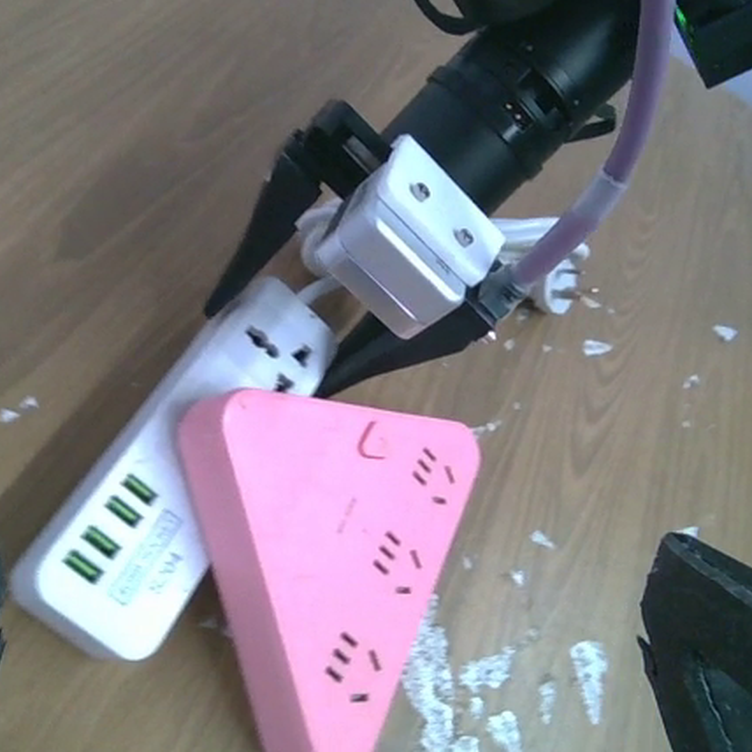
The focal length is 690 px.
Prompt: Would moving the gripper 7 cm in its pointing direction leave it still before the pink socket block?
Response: Yes.

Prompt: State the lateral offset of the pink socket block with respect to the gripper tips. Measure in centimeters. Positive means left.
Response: -0.4

